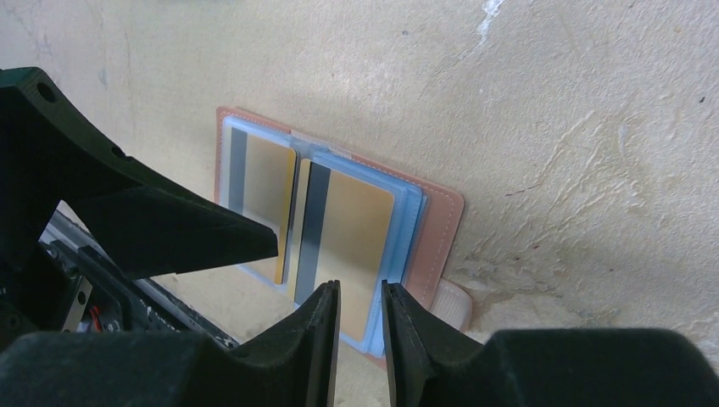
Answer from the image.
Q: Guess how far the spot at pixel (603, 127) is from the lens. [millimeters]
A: 122 mm.
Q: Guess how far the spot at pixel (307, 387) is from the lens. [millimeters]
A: 74 mm.
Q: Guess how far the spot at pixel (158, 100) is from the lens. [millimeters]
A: 275 mm.
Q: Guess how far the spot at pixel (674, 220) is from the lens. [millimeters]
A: 116 mm.
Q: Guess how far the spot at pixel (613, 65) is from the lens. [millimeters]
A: 117 mm.
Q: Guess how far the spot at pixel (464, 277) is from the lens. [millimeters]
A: 163 mm.
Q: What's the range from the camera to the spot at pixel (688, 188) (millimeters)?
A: 113 mm.
